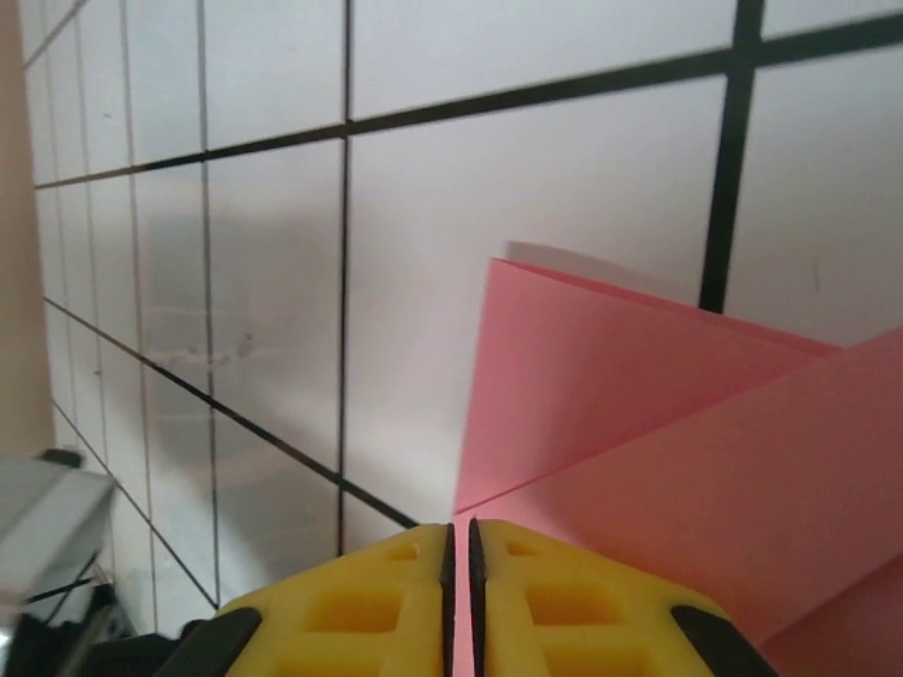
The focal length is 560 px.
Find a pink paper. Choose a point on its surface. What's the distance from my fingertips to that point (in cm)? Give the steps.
Where the fingertips would meet: at (463, 550), depth ~ 9.3 cm
Pink paper: at (759, 501), depth ~ 7.5 cm
Ahead = object depth - fingertip depth = 7.5 - 9.3 = -1.8 cm
Right of the fingertips ~ 4.0 cm
Down from the fingertips ~ -1.3 cm
Total distance = sqrt(ahead**2 + right**2 + down**2) = sqrt((-1.8)**2 + 4.0**2 + (-1.3)**2) = 4.6 cm
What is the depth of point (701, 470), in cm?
8.0
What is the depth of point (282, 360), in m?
0.186
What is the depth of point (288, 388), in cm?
18.5
